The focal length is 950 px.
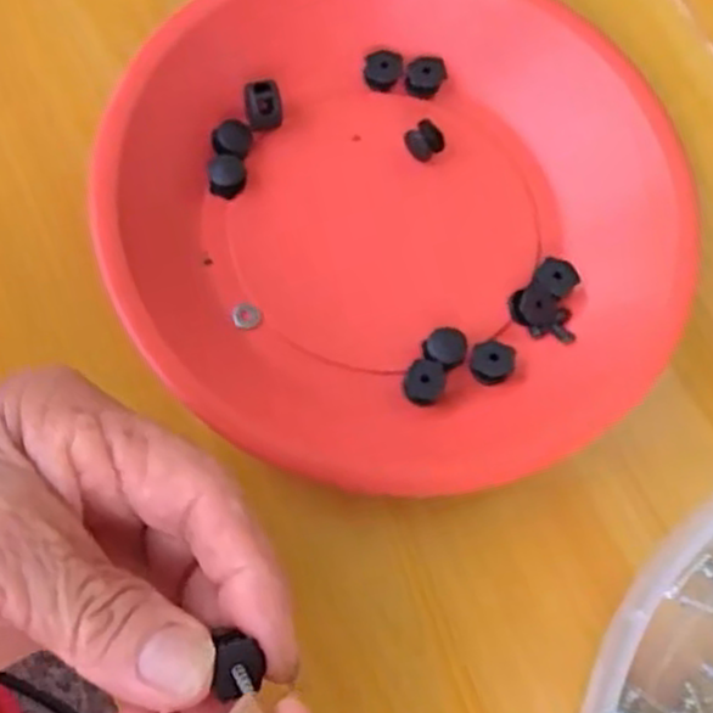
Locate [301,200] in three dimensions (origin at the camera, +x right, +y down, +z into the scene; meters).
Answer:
(-0.022, -0.056, 0.342)

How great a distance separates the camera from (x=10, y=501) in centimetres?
19.1

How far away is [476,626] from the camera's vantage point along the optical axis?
30.0cm

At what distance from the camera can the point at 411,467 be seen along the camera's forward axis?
0.291 m

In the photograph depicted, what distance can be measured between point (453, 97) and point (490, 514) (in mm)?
151

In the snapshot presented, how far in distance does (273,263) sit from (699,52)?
0.197 metres

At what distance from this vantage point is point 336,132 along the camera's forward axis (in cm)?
35.0

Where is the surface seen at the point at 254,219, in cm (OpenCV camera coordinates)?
(-3.8, -4.9, 33.7)

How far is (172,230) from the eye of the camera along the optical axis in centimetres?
31.7

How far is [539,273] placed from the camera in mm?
335

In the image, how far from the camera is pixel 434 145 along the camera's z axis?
345 millimetres

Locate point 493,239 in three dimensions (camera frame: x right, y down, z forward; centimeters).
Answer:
(4.5, -4.1, 34.1)

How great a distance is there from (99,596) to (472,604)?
141mm

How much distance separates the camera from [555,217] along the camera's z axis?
0.340 m

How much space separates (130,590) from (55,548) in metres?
0.020

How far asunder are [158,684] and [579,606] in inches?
6.21

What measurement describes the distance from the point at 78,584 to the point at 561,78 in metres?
0.240

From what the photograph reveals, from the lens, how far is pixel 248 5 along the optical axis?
33.5cm
